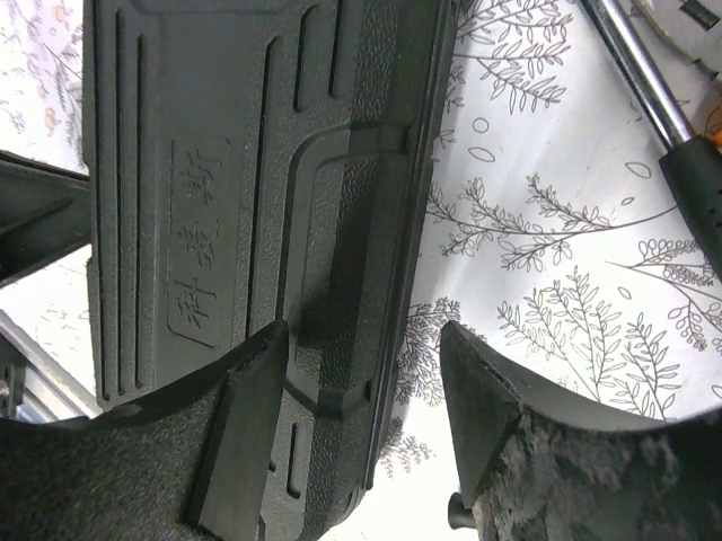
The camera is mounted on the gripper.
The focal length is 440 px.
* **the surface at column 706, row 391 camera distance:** 6.1 inches.
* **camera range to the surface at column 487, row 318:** 7.4 inches.
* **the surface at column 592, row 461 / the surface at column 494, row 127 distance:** 5.8 inches.
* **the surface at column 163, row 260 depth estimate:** 6.9 inches.
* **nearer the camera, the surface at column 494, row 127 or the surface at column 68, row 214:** The surface at column 494, row 127.
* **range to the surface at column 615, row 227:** 6.3 inches.
